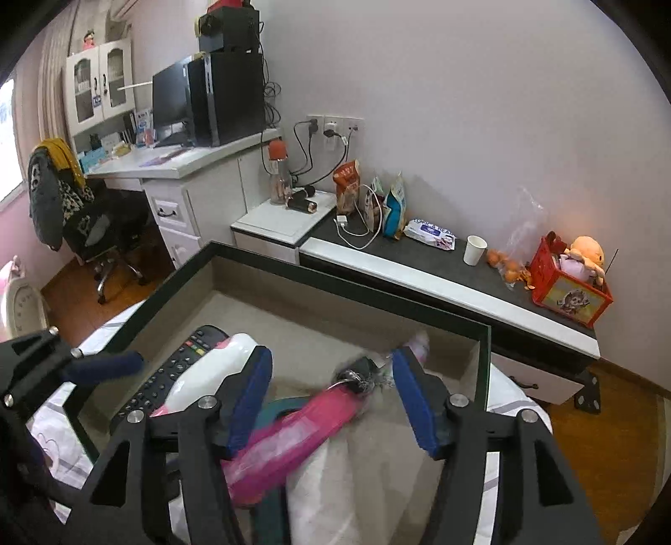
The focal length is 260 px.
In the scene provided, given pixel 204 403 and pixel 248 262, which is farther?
pixel 248 262

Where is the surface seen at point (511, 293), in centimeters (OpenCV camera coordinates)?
(60.1, 2.1, 70.9)

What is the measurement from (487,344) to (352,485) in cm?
13.6

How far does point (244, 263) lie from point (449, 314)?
7.58 inches

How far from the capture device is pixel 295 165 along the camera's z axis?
104.9cm

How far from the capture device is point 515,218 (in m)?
0.709

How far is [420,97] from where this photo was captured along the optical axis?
65.3 centimetres

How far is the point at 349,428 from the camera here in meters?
0.173

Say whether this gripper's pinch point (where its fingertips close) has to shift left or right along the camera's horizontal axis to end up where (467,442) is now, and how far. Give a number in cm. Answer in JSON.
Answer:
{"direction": "right", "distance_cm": 3.7}

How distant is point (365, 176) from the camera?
0.950m

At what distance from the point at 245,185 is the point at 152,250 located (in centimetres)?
114.0

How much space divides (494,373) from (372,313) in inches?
5.49

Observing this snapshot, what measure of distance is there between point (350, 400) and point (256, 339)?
0.384 feet

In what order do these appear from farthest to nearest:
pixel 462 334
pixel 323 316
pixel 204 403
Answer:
1. pixel 323 316
2. pixel 462 334
3. pixel 204 403

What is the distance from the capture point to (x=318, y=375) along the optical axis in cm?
20.6

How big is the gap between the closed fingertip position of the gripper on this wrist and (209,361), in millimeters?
91

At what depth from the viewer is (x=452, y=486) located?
0.141 ft

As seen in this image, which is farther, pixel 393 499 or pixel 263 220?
pixel 263 220

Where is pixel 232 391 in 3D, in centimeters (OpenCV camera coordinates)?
(-3.4, 3.6, 8.1)

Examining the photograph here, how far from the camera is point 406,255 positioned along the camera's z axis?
0.833m

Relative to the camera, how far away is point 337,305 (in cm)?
22.4

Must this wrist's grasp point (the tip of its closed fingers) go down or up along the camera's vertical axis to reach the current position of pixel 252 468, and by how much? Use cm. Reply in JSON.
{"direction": "down", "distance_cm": 5.7}

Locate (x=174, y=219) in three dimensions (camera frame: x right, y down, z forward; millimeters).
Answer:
(-556, -241, 780)

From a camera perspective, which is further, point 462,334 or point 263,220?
point 263,220

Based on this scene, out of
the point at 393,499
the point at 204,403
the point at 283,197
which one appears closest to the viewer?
the point at 204,403

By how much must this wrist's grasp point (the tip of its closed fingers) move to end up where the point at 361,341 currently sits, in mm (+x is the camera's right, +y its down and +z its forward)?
(26, 12, 98)

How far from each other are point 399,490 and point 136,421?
16.8 centimetres
